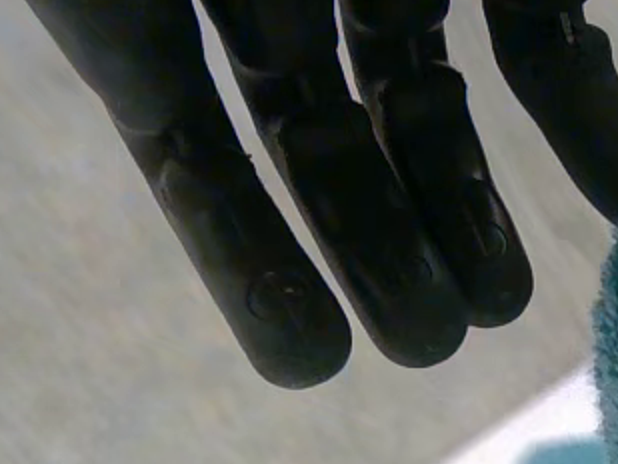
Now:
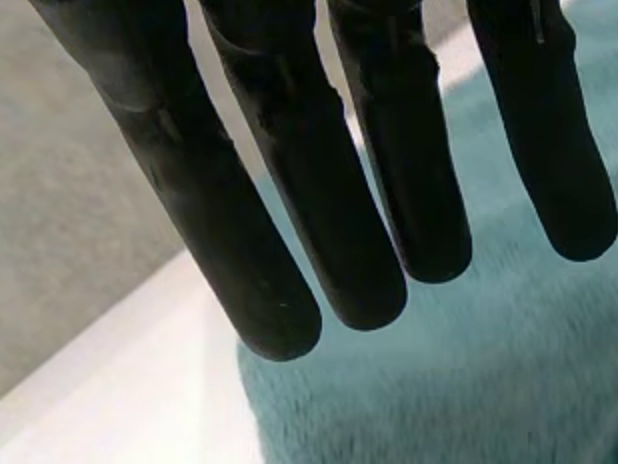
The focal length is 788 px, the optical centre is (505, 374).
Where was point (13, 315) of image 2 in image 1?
out of view
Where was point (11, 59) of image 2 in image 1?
[193, 377]
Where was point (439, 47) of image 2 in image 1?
[568, 378]
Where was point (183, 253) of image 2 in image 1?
out of view
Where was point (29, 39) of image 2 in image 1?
[211, 361]
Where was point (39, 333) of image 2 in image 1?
out of view
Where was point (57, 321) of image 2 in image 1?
out of view
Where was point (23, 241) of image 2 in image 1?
out of view
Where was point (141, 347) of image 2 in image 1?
out of view
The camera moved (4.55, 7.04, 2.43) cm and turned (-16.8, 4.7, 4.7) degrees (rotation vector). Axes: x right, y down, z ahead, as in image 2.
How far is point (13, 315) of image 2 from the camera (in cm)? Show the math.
Same point in image 1: out of view, so can't triangulate
Depth ≈ 59.1 cm
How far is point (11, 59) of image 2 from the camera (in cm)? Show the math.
Same point in image 1: (193, 377)
Lens distortion: too large to triangulate
Depth ≈ 53.9 cm
